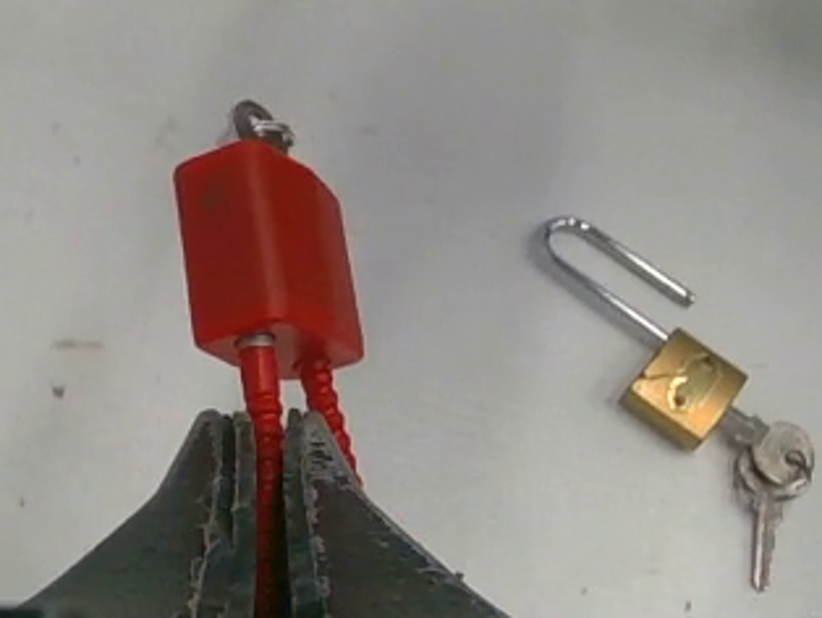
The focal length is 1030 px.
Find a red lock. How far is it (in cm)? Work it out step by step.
Pixel: (263, 239)
Opposite edges: (244, 143), (285, 378)
Apparent size = sqrt((285 - 244)^2 + (378 - 143)^2) = 239 px
Physical size: about 3.8 cm
Depth = focal length * physical size / apparent size = 1030 * 3.8 / 239 = 16.4 cm
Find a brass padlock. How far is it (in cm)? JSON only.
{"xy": [681, 394], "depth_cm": 30.6}
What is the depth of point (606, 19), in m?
0.392
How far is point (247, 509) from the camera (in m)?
0.104
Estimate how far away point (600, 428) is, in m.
0.311
